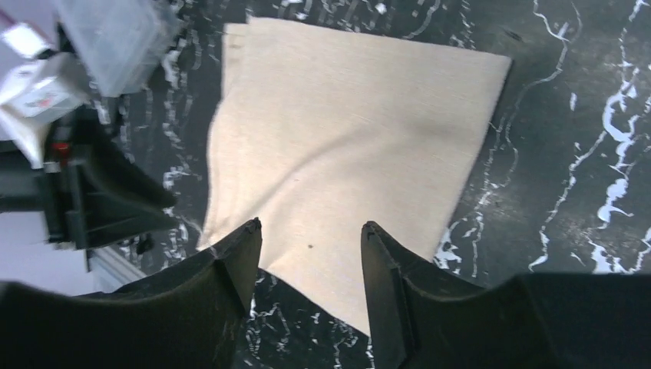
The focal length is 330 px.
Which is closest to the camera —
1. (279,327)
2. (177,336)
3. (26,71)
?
(177,336)

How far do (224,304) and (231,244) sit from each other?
0.077 feet

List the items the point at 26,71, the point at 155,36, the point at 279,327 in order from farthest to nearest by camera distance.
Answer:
the point at 279,327 → the point at 155,36 → the point at 26,71

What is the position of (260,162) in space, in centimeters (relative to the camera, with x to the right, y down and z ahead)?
(-6.9, -2.7, 35.1)

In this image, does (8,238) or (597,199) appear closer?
(597,199)

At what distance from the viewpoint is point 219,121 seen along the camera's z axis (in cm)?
36.5

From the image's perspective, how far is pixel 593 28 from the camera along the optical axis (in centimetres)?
18.8

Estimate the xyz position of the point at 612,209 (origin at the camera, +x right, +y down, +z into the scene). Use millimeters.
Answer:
(180, 14, 207)

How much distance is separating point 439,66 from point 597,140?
0.356ft

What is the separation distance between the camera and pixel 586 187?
0.693 feet

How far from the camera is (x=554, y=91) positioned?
206 millimetres

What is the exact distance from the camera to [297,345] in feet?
1.340

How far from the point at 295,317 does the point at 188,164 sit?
230 mm

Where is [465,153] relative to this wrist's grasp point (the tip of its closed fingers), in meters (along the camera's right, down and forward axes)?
(0.110, -0.043, 0.094)

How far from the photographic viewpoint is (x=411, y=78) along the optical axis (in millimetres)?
245

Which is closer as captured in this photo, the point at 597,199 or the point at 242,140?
the point at 597,199

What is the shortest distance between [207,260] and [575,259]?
0.245m

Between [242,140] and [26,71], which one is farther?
[242,140]

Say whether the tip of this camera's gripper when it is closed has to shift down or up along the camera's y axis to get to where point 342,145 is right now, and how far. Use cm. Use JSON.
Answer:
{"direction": "up", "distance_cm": 5.4}

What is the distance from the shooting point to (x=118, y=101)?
18.09 inches

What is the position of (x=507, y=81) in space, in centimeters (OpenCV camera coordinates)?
(11.9, -7.0, 21.7)

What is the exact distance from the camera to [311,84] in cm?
29.1

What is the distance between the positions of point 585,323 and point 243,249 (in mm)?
97

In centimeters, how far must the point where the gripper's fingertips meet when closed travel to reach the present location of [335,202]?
16.0

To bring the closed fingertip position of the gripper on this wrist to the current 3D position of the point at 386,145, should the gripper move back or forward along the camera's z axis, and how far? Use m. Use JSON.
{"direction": "forward", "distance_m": 0.119}

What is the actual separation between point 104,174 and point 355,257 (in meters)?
0.225

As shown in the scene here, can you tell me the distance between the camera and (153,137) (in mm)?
441
